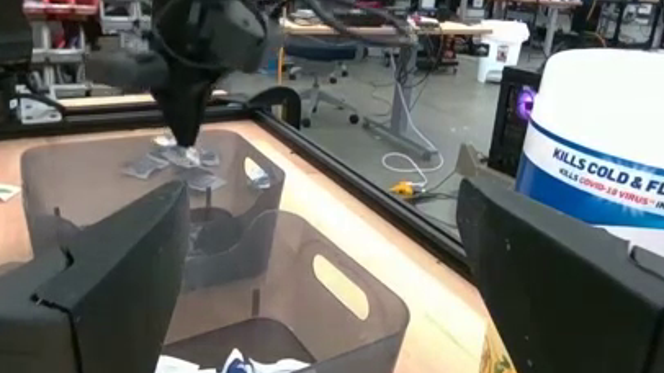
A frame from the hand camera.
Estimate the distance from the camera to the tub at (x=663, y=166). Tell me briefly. Around 0.206m.
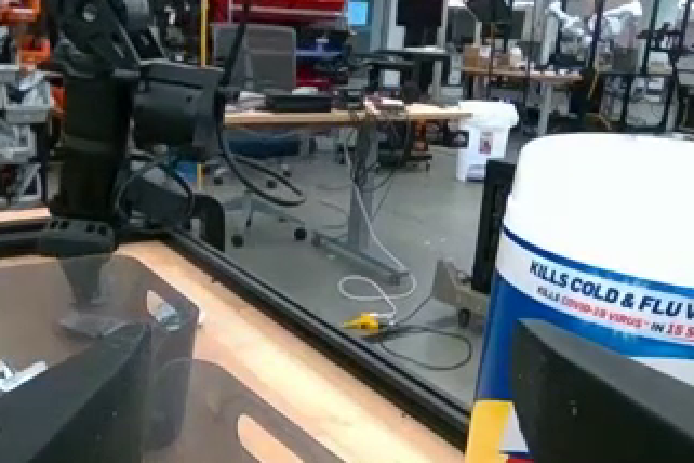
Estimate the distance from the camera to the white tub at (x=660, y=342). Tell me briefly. Around 0.216m.
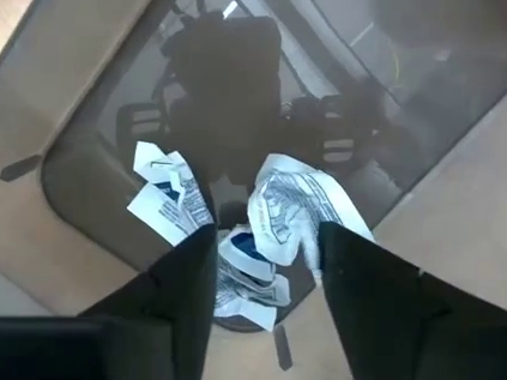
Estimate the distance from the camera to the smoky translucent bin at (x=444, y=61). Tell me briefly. Around 0.138m.
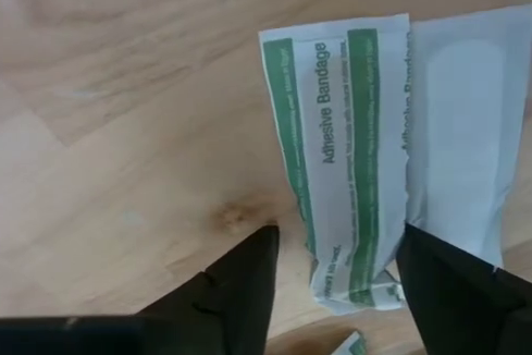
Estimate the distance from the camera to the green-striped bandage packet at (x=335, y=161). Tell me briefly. Around 0.088m.
